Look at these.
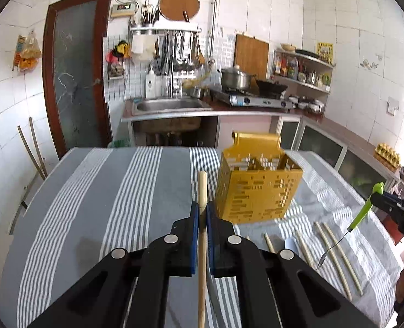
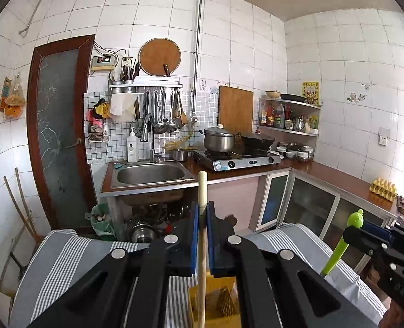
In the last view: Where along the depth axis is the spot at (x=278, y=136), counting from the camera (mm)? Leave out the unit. 2042
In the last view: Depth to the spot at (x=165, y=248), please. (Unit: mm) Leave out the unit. 72
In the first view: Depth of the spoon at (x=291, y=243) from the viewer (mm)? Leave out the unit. 270
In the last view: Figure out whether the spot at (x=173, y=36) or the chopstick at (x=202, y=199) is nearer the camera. chopstick at (x=202, y=199)
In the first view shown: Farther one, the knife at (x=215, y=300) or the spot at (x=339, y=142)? spot at (x=339, y=142)
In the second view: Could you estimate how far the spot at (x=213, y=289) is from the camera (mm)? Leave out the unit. 247
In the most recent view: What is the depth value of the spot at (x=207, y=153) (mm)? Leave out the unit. 1297
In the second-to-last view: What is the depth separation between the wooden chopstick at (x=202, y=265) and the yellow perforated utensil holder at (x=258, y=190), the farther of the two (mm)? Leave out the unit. 182
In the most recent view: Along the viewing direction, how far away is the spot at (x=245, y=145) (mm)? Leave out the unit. 1502
